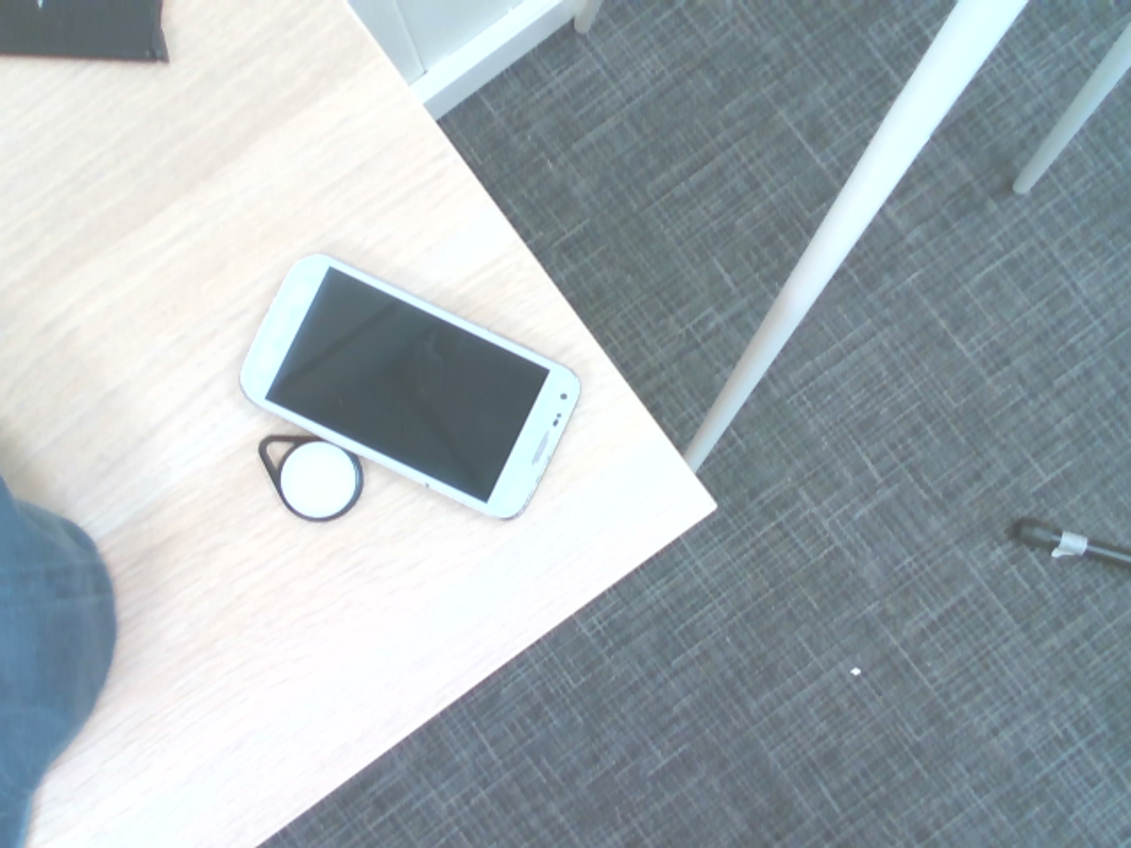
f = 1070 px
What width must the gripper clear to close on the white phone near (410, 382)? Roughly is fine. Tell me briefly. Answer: The white phone near (410, 382): about 7 centimetres.
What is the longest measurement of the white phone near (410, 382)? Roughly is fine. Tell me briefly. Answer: Somewhere around 14 centimetres.
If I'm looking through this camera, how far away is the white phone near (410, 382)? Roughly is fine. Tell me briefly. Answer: 46 centimetres or so.
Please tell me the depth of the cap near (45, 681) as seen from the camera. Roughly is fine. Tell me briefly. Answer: 40 centimetres or so.
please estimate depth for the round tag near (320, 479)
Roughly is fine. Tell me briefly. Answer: Roughly 47 centimetres.
